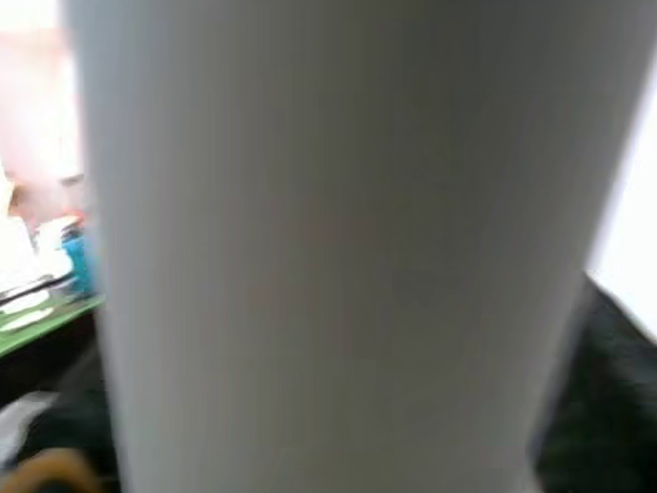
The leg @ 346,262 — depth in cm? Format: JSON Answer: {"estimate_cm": 4.8}
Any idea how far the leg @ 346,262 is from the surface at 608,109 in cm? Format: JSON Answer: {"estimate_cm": 2.5}
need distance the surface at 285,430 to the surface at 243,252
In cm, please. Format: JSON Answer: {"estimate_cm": 1.9}
